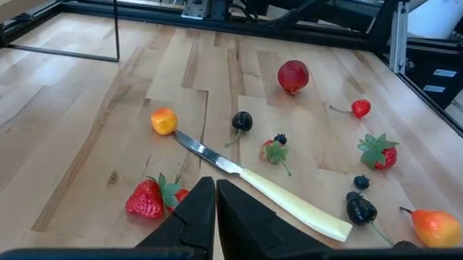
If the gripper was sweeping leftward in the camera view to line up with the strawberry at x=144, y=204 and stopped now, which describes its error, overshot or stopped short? stopped short
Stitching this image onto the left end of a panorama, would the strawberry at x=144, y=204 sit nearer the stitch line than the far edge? no
